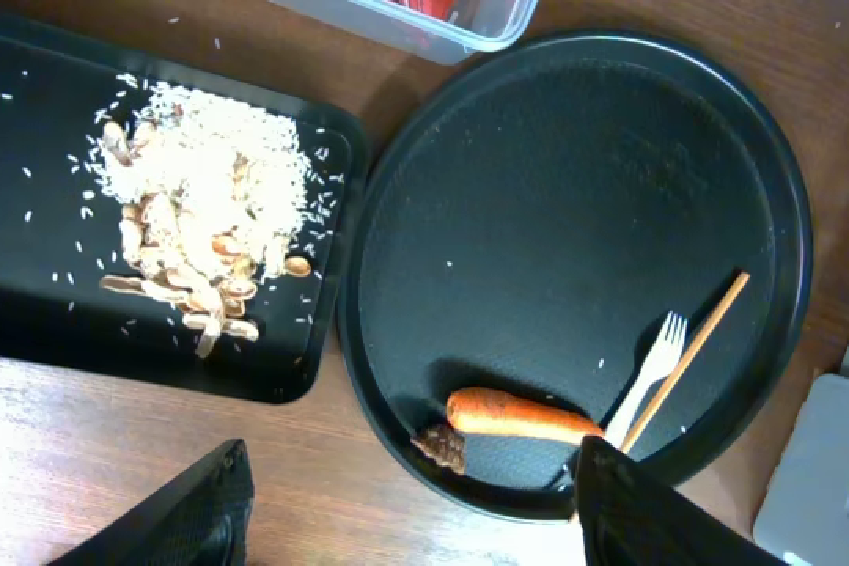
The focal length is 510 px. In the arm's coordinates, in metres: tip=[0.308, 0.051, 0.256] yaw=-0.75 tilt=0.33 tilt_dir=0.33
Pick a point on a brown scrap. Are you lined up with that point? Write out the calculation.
Brown scrap: at (441, 448)
Where the gripper would land: (356, 269)
Offset right in the picture ≈ 0.060 m
Offset up in the picture ≈ -0.130 m
Picture right, in the arm's axes = (cos(yaw), sin(yaw)) = (cos(-0.75), sin(-0.75)) = (0.732, -0.682)
Picture up, in the arm's axes = (-sin(yaw), cos(yaw)) = (0.682, 0.732)
Move = offset right × picture right + offset up × picture up = 0.060 × (0.732, -0.682) + (-0.130) × (0.682, 0.732) = (-0.045, -0.136) m
Goal = tip + move = (0.308, 0.051) + (-0.045, -0.136) = (0.263, -0.085) m
Distance to move = √((-0.045)² + (-0.136)²) = 0.143 m
Lined up (within 0.02 m)? 0.143 ≥ 0.02, so no
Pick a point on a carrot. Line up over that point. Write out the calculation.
Carrot: at (519, 417)
Where the gripper would land: (356, 269)
Offset right in the picture ≈ 0.116 m
Offset up in the picture ≈ -0.107 m
Picture right, in the arm's axes = (cos(yaw), sin(yaw)) = (cos(-0.75), sin(-0.75)) = (0.732, -0.682)
Picture up, in the arm's axes = (-sin(yaw), cos(yaw)) = (0.682, 0.732)
Move = offset right × picture right + offset up × picture up = 0.116 × (0.732, -0.682) + (-0.107) × (0.682, 0.732) = (0.012, -0.157) m
Goal = tip + move = (0.308, 0.051) + (0.012, -0.157) = (0.320, -0.106) m
Distance to move = √(0.012² + (-0.157)²) = 0.157 m
Lined up before the move (within 0.02 m)? 0.157 ≥ 0.02, so no
